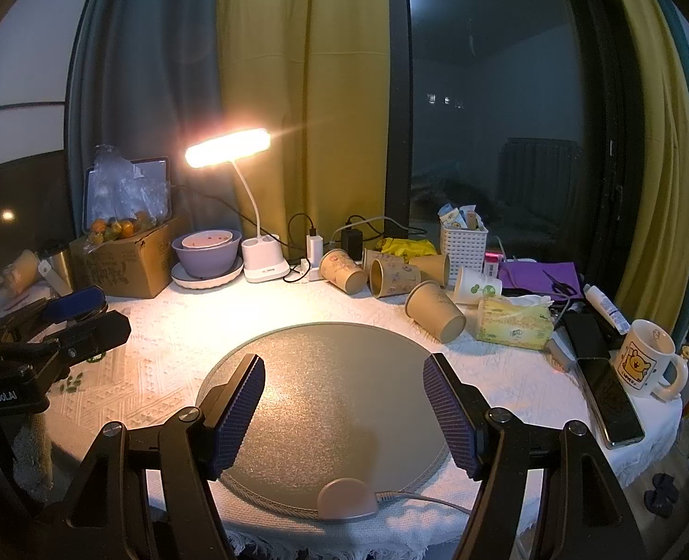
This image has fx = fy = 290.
Q1. If I'm looking through this camera, how far away is pixel <477, 87>?
A1. 0.61 metres

Q2. Find the distance between pixel <446, 372> and pixel <225, 406>.
A2. 0.08 metres

Q3. What is the Euclidean distance between pixel <368, 343> and pixel <408, 63>?
A3. 0.65 metres

Q4. what is distance of pixel <194, 412> to the camera
A4. 0.07 metres

Q5. Camera-to-pixel <446, 372> range?
A5. 0.10 metres

Q6. Can you tell how far pixel <225, 406> is from the camera?
A6. 0.08 metres

Q7. Looking at this photo, would you say pixel <408, 63> is nearer to the camera than pixel <576, 211>? True or false?
A7. True

